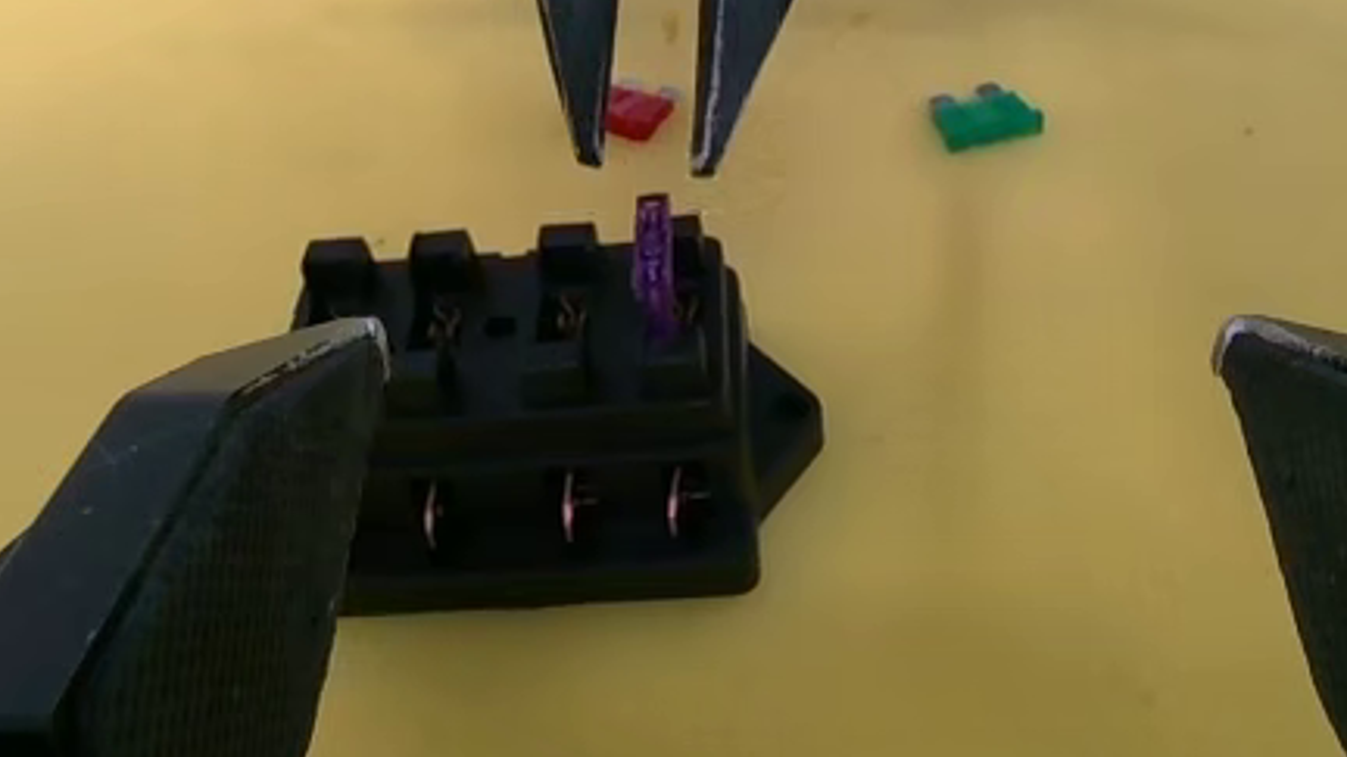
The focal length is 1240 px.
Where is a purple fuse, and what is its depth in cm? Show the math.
Pixel: (653, 269)
Opposite edges: (654, 194), (654, 331)
Apparent span = 331 - 194 = 137 px
True span ≈ 1.8 cm
Depth = focal length × true span / apparent span = 1240 × 1.8 / 137 = 16.3 cm
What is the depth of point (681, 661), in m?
0.150
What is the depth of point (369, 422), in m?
0.101
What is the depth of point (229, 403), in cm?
7.6
